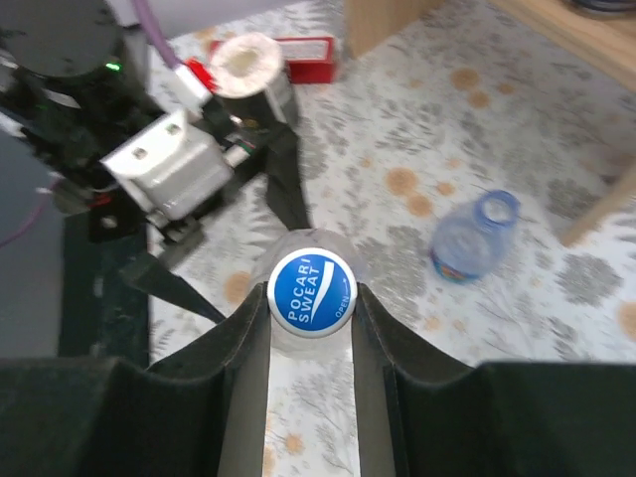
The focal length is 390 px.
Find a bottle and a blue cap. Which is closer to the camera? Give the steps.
Bottle: at (473, 238), depth ≈ 31.9 cm
Blue cap: at (312, 288), depth ≈ 13.0 cm
Comparison: 13.0 < 31.9
Closer to the camera: blue cap
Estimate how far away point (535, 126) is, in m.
0.489
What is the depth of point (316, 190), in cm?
50.4
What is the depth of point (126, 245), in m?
0.521
